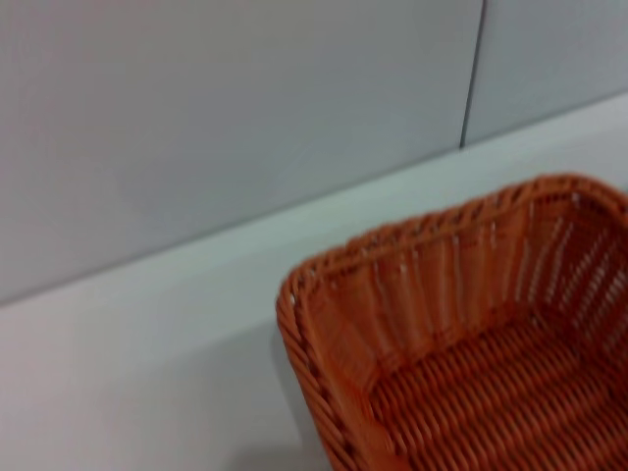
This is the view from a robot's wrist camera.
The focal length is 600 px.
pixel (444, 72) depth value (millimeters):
451
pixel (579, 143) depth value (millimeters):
523
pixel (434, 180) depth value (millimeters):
504
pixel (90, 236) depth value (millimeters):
432
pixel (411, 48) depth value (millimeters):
423
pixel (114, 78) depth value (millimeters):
354
